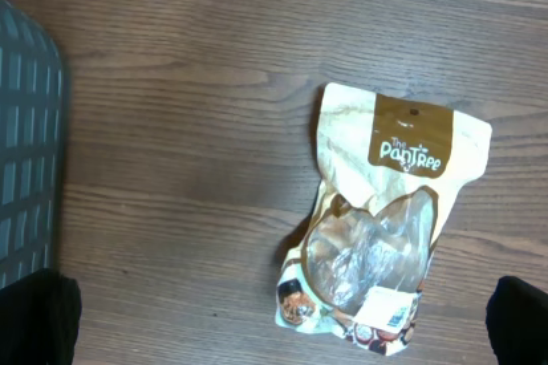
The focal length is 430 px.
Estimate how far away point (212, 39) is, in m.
0.39
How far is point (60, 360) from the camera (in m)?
0.09
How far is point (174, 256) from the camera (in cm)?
39.7
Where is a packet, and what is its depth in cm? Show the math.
Pixel: (401, 147)
Opposite edges: (353, 343), (411, 102)
Apparent span = √((411 - 353)² + (343 - 102)²) = 248 px
Physical span ≈ 21.2 cm
Distance = focal length · physical span / apparent span = 430 · 21.2 / 248 = 36.8 cm
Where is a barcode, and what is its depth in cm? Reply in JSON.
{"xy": [396, 321], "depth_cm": 37.3}
